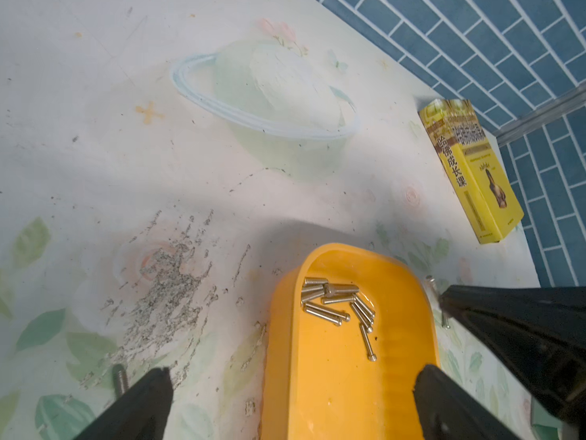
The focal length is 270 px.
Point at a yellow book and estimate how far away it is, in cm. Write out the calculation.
Pixel: (472, 174)
Edge pixels: (440, 99), (505, 236)
Span in the image = √((505 - 440)² + (236 - 99)²) = 152 px
Physical span ≈ 26.7 cm
Depth = focal length × physical span / span in the image = 270 × 26.7 / 152 = 47.4 cm
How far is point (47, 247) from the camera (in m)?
0.18
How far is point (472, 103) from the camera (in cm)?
69.5
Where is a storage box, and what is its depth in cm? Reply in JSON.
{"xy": [332, 384], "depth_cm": 25.5}
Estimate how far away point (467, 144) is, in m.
0.52
